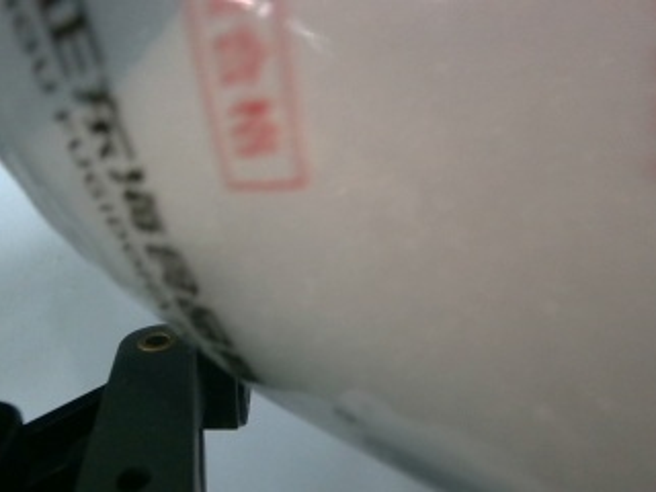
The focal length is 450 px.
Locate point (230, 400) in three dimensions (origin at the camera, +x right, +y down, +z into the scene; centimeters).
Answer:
(-1.9, 3.1, 8.7)

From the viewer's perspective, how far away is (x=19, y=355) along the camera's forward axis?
0.623ft

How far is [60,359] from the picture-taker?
0.185m

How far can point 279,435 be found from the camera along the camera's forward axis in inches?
5.93

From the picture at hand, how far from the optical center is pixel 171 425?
0.208 feet

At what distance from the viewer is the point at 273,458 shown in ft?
0.480

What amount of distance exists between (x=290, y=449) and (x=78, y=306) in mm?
125

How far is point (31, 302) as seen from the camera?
208 millimetres

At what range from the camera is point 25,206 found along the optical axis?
0.256 m

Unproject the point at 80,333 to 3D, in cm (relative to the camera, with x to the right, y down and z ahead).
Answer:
(-11.1, 3.9, 19.3)

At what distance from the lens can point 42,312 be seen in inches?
7.99

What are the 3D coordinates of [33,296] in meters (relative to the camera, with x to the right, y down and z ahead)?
(-0.146, 0.025, 0.210)

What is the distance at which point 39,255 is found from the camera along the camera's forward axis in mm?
227
